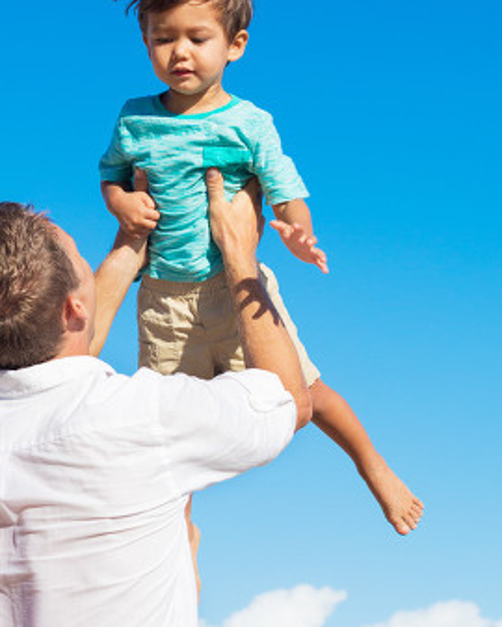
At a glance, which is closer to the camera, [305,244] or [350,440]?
[305,244]

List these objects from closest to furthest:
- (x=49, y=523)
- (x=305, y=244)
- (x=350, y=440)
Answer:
(x=49, y=523) < (x=305, y=244) < (x=350, y=440)

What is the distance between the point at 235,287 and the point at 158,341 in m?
0.87

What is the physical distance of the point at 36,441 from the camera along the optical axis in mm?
2820

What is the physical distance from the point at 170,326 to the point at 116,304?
0.23 meters

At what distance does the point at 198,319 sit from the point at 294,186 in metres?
0.57

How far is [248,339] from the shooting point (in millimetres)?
3671

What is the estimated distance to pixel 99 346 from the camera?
4655mm

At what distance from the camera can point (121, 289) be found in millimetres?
4668

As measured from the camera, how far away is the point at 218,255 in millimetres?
4722

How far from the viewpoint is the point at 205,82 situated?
459 cm

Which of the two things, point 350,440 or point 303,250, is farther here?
point 350,440

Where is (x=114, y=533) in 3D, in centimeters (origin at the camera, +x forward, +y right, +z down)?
(281, -28, 45)

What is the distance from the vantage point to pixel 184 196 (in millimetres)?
4618

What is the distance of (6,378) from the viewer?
9.62 feet

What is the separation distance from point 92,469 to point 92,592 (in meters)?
0.25

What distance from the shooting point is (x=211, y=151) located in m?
4.58

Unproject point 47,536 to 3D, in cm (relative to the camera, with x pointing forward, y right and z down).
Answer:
(280, -42, 46)

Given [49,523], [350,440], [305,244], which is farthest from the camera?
[350,440]

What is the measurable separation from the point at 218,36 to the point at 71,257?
1.78 meters

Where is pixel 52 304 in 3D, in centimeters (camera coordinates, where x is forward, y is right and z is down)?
(294, -42, -2)

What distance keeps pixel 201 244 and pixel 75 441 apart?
1.97 metres

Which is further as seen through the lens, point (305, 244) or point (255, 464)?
point (305, 244)
